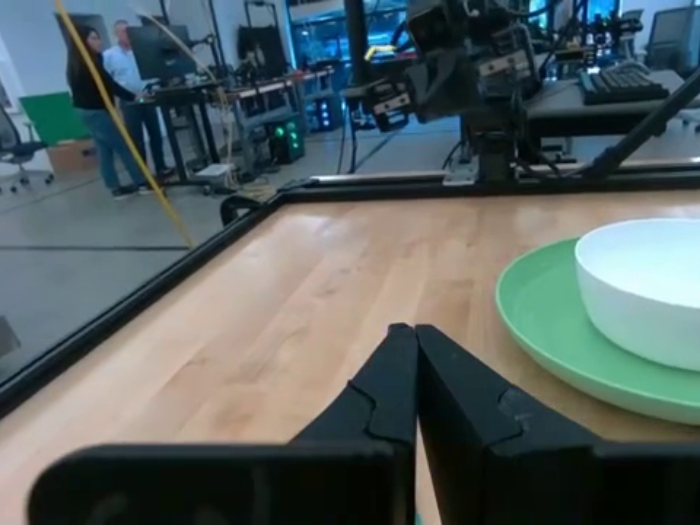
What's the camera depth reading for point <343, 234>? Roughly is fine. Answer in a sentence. The distance from the camera to point <343, 234> is 67 cm.
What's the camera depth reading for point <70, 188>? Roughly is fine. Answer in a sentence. The distance from the camera to point <70, 188> is 533 cm.
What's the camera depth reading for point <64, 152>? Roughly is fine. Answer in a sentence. The distance from the camera to point <64, 152> is 564 cm.
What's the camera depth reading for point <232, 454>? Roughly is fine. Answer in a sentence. The distance from the camera to point <232, 454> is 4 cm.
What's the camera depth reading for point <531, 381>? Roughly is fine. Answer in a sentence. The distance from the camera to point <531, 381> is 33 cm.
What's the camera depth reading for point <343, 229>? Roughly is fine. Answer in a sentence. The distance from the camera to point <343, 229> is 69 cm.
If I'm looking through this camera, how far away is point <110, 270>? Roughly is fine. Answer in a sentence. The distance from the camera to point <110, 270> comes out to 302 cm.
